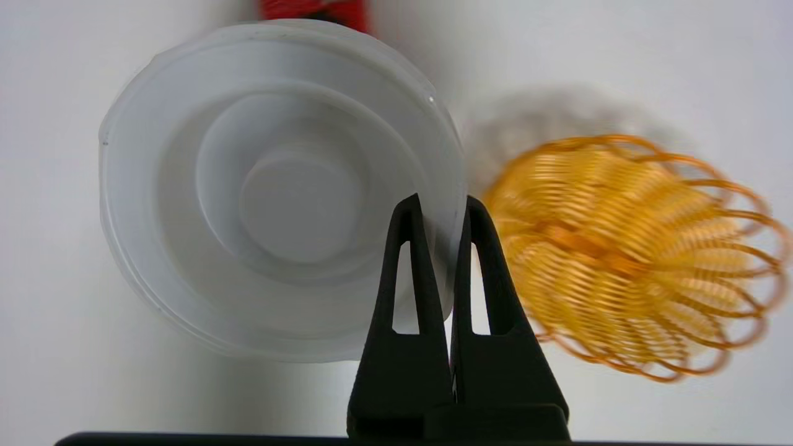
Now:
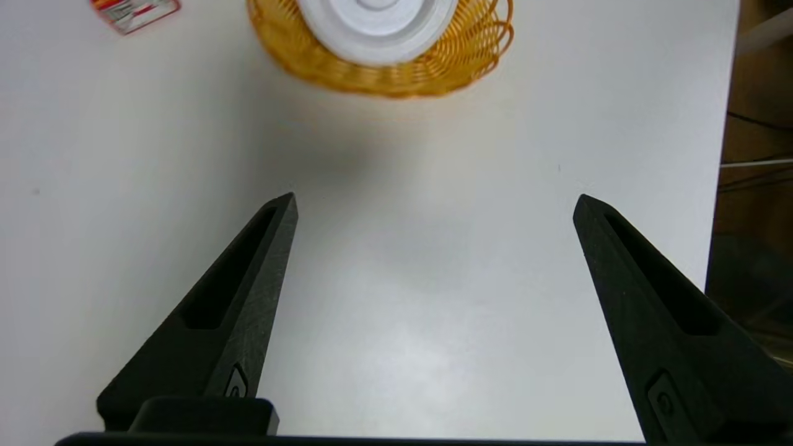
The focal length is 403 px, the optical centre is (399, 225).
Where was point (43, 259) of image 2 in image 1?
[121, 349]
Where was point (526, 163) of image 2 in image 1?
[664, 403]
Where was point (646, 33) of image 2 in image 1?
out of view
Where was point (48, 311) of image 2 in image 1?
[111, 403]
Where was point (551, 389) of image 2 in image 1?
out of view
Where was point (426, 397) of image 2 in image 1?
out of view
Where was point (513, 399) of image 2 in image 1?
out of view
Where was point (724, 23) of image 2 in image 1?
out of view
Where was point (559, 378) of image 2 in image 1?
out of view
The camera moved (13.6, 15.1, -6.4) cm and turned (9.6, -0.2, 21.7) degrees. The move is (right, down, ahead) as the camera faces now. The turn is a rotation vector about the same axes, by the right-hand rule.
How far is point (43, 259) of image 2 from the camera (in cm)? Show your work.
In image 1: (121, 349)
Lens distortion: small
Corrected for the turn = (121, 349) rotated by (-9.6, 0.2, -21.7) degrees = (182, 532)
Shift in y = 532 - 259 = 273 px
Pixels from centre = 532 - 225 = 307 px
Depth = (focal length * move down - pixels from centre * move ahead) / shift = (403 * 15.1 - 307 * (-6.4)) / 273 = (6085.3 - (-1964.8)) / 273 = 8050.1 / 273 = 29.5 cm
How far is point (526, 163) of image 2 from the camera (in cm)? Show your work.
In image 1: (664, 403)
Lens distortion: small
Corrected for the turn = (664, 403) rotated by (-9.6, 0.2, -21.7) degrees = (748, 365)
Shift in x = 748 - 526 = 222 px
Pixels from centre = 748 - 399 = 349 px
Depth = (focal length * move right - pixels from centre * move ahead) / shift = (403 * 13.6 - 349 * (-6.4)) / 222 = (5480.8 - (-2233.6)) / 222 = 7714.4 / 222 = 34.7 cm
